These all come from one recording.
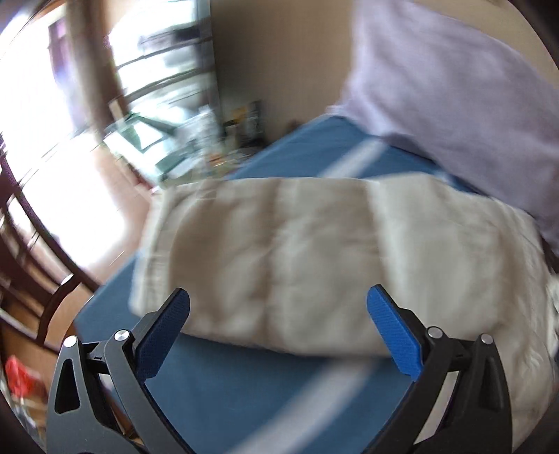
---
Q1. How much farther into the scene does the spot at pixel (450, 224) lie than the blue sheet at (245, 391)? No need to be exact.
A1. 3 centimetres

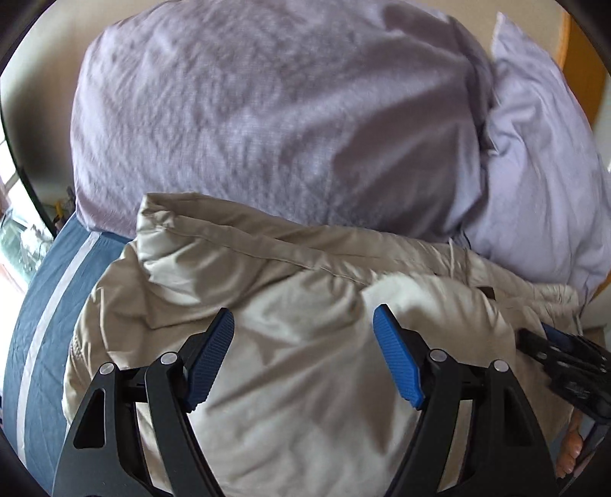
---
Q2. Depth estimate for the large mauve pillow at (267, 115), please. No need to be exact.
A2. 17 centimetres

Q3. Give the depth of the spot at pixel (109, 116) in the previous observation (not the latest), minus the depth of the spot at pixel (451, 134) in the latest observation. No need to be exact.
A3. 97 centimetres

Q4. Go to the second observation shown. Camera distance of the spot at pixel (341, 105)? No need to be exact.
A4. 17 centimetres

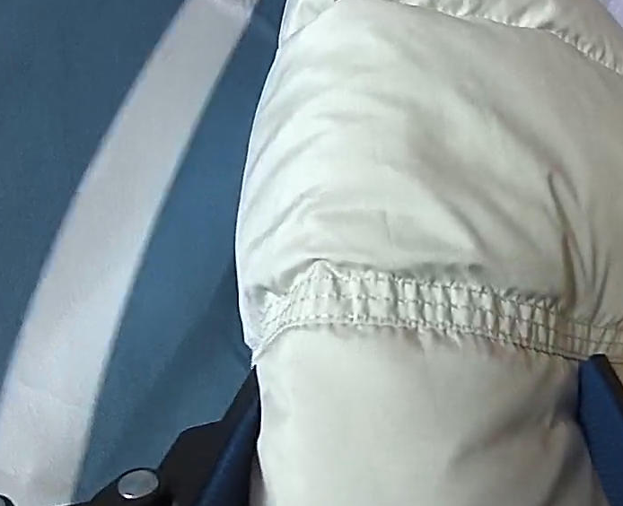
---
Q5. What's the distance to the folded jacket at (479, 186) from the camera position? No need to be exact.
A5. 11 centimetres

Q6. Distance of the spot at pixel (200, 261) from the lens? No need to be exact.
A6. 20 centimetres

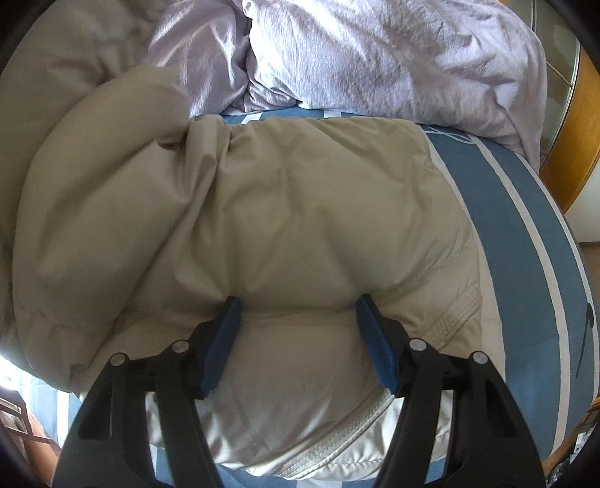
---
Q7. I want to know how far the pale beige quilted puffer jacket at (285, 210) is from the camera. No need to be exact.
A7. 12 centimetres

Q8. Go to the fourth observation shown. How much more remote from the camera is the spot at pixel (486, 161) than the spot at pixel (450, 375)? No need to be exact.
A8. 18 centimetres

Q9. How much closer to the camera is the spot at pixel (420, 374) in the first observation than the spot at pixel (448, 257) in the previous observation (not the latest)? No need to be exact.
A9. 6 centimetres

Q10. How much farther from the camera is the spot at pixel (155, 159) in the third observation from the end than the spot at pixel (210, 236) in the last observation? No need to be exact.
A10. 8 centimetres

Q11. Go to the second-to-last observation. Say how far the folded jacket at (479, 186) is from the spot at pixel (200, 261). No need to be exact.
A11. 12 centimetres

